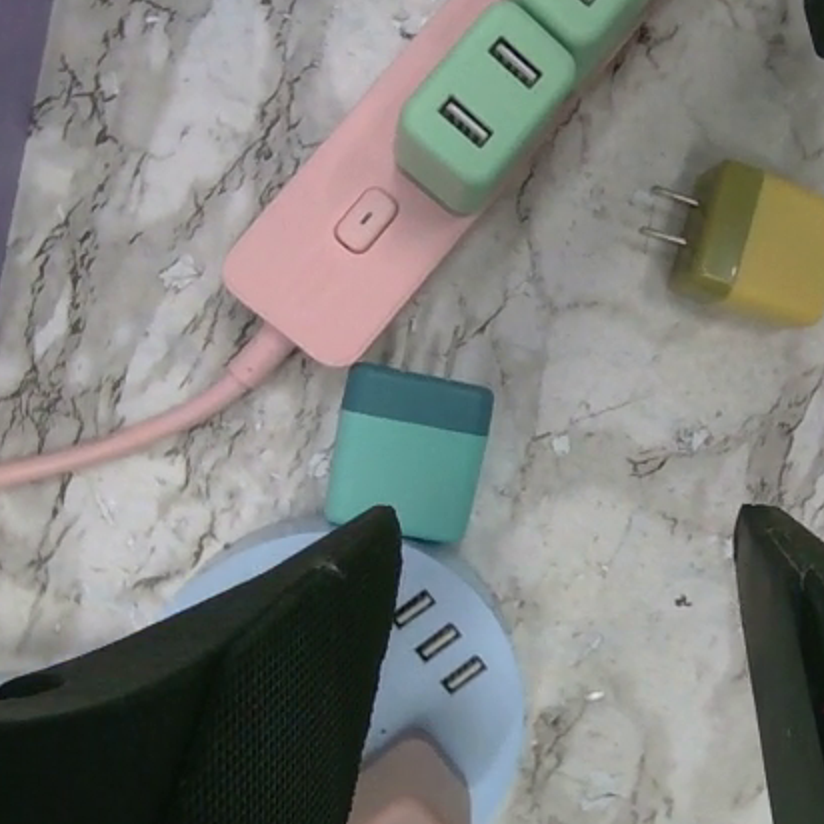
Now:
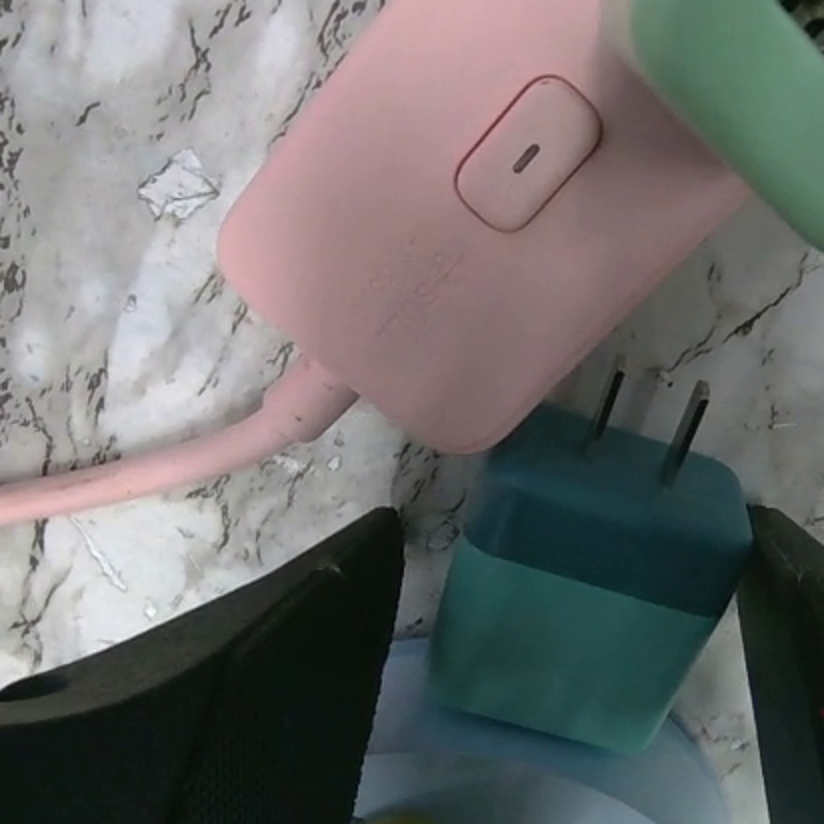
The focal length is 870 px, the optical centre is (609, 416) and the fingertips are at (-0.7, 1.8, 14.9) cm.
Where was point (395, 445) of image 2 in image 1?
[295, 410]
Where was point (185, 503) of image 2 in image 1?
[163, 459]
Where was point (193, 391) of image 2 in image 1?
[176, 385]
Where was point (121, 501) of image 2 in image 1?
[123, 455]
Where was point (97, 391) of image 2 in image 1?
[117, 390]
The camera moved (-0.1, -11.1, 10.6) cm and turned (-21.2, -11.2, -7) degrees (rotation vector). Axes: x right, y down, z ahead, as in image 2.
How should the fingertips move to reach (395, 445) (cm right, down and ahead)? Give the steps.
In image 1: (295, 410)
Lens distortion: small
Corrected for the turn = (295, 410) rotated by (21.2, 11.2, 7) degrees = (484, 50)
Shift in y = 50 - 445 = -395 px
Pixels from centre = 50 - 416 = -366 px
Depth = (focal length * move down - pixels from centre * move ahead) / shift = (870 * (-11.1) - (-366) * 10.6) / (-395) = (-9657 - (-3879.6)) / (-395) = -5777.4 / (-395) = 14.6 cm
Right of the camera = (x - centre x) * depth / focal length = (395 - 609) * 14.6 / 870 = -3.6 cm
Down from the camera = (y - centre y) * depth / focal length = (445 - 416) * 14.6 / 870 = 0.5 cm
Offset = (right, down, depth) - fingertips = (-3.6, 0.5, 14.6) - (-0.7, 1.8, 14.9) = (-2.9, -1.3, -0.3) cm
Would the fingertips close on that exact spot? maybe
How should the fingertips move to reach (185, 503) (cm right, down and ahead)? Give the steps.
In image 1: (163, 459)
Lens distortion: small
Corrected for the turn = (163, 459) rotated by (21.2, 11.2, 7) degrees = (360, 91)
Shift in y = 91 - 503 = -412 px
Pixels from centre = 91 - 416 = -325 px
Depth = (focal length * move down - pixels from centre * move ahead) / shift = (870 * (-11.1) - (-325) * 10.6) / (-412) = (-9657 - (-3445)) / (-412) = -6212 / (-412) = 15.1 cm
Right of the camera = (x - centre x) * depth / focal length = (185 - 609) * 15.1 / 870 = -7.4 cm
Down from the camera = (y - centre y) * depth / focal length = (503 - 416) * 15.1 / 870 = 1.5 cm
Offset = (right, down, depth) - fingertips = (-7.4, 1.5, 15.1) - (-0.7, 1.8, 14.9) = (-6.7, -0.3, 0.2) cm
Would the fingertips close on that exact spot? no
